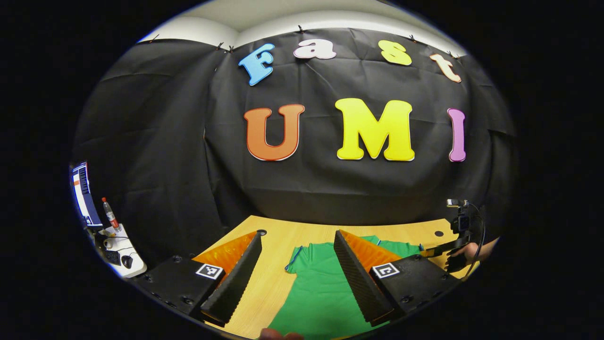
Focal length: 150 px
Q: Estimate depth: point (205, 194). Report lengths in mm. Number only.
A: 678
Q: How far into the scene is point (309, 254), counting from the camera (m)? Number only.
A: 0.436
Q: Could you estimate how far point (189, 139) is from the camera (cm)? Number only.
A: 59.4
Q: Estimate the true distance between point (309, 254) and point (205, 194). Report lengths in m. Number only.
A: 0.613
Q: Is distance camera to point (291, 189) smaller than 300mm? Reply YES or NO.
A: NO.
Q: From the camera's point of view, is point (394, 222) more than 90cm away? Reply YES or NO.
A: NO.
